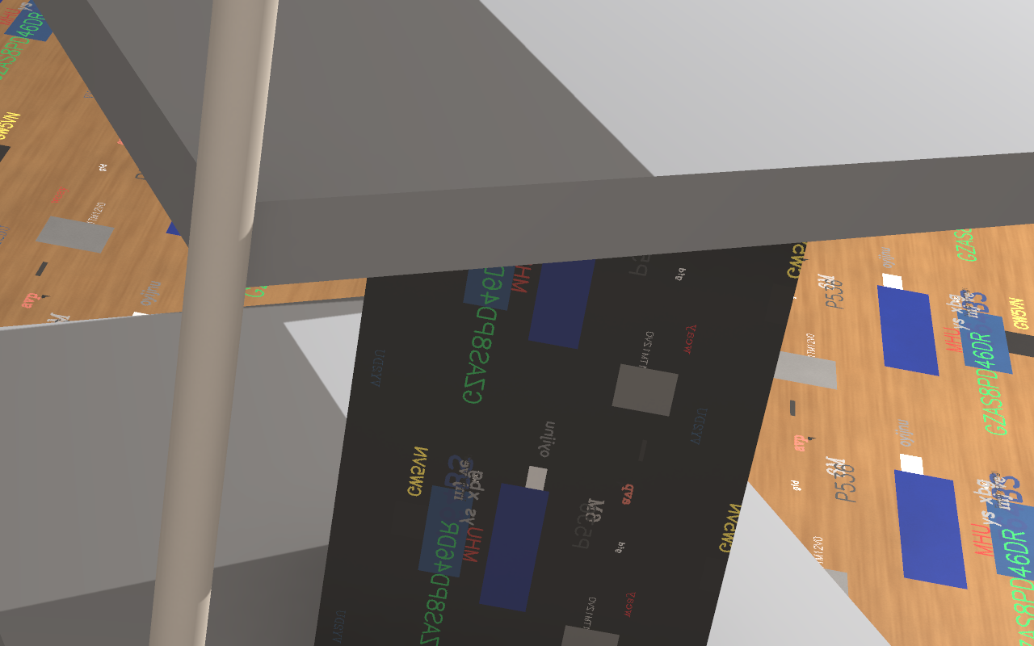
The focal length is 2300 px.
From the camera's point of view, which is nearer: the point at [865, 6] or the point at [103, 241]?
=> The point at [865, 6].
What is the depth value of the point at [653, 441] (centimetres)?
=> 53.0 cm.
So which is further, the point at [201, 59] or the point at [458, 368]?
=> The point at [458, 368].
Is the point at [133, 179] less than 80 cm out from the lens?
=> No.
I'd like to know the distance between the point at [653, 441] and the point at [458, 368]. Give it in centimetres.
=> 4.8 cm.
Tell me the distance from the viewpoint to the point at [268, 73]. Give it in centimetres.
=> 37.8 cm.
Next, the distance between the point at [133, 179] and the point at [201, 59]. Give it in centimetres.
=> 80.5 cm.
